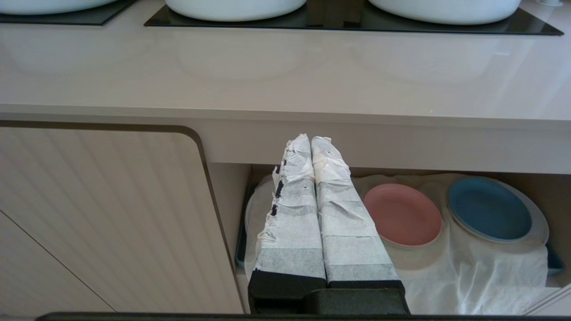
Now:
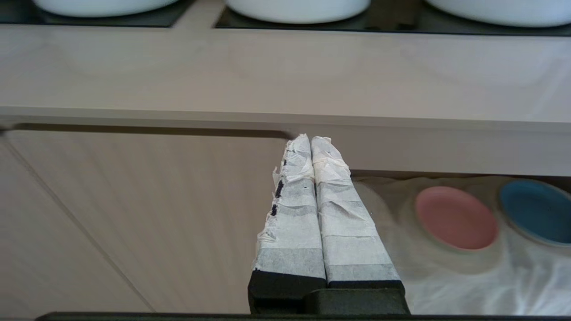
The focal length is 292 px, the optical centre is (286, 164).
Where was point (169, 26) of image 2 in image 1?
[103, 24]
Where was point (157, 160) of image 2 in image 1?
[75, 154]
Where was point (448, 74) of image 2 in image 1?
[360, 72]
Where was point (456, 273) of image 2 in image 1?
[397, 269]
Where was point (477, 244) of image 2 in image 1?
[421, 241]
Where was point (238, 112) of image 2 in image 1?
[139, 108]
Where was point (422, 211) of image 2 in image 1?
[372, 207]
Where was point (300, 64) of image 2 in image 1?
[219, 62]
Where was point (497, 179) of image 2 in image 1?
[451, 176]
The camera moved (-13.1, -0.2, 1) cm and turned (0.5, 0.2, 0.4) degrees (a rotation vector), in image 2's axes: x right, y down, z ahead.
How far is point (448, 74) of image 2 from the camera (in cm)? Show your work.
Match in image 1: (360, 72)
Lens distortion: small
Corrected for the turn = (360, 72) rotated by (-0.5, -0.2, -0.4) degrees = (358, 74)
Parallax in x = 358 - 448 = -90 px
Pixels from centre = 358 - 286 = 72 px
Depth = (focal length * move right - pixels from centre * move ahead) / parallax = (292 * (-13.1) - 72 * 1) / (-90) = (-3825.2 - 72) / (-90) = -3897.2 / (-90) = 43.3 cm
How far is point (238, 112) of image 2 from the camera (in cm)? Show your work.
Match in image 1: (139, 108)
Lens distortion: small
Corrected for the turn = (139, 108) rotated by (-0.5, -0.2, -0.4) degrees = (138, 112)
Parallax in x = 138 - 238 = -100 px
Pixels from centre = 138 - 286 = -148 px
Depth = (focal length * move right - pixels from centre * move ahead) / parallax = (292 * (-13.1) - (-148) * 1) / (-100) = (-3825.2 - (-148)) / (-100) = -3677.2 / (-100) = 36.8 cm
